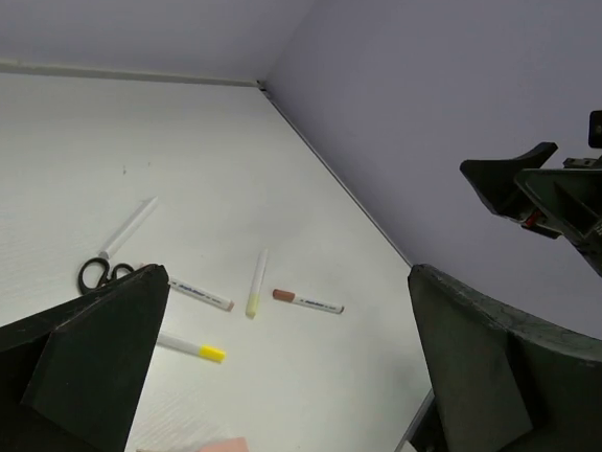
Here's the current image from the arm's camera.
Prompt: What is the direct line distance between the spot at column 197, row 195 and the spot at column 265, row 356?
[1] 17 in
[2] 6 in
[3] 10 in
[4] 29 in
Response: 3

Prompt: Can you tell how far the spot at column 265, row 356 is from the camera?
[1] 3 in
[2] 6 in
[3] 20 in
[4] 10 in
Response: 3

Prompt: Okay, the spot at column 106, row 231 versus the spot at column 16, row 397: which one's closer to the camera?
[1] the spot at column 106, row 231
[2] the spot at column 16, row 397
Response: 2

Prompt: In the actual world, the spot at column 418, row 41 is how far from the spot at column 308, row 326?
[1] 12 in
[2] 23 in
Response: 2

